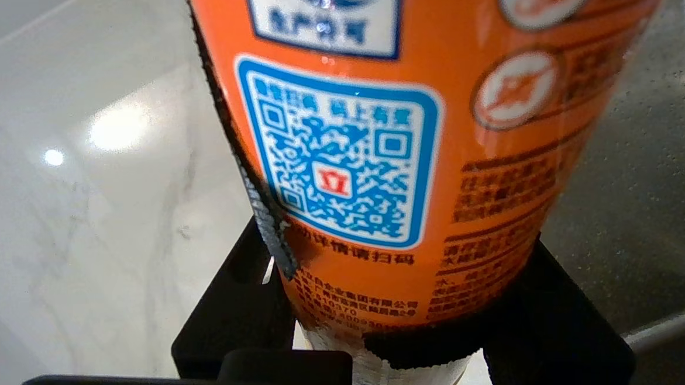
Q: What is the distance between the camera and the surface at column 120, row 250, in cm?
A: 36.8 centimeters
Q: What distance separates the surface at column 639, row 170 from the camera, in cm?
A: 37.4 centimeters
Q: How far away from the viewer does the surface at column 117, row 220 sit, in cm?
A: 36.0 centimeters
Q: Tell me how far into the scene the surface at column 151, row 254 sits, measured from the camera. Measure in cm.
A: 37.1 centimeters
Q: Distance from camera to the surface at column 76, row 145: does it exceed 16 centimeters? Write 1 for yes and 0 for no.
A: 1
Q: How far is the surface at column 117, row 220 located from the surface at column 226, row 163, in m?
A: 0.116 meters
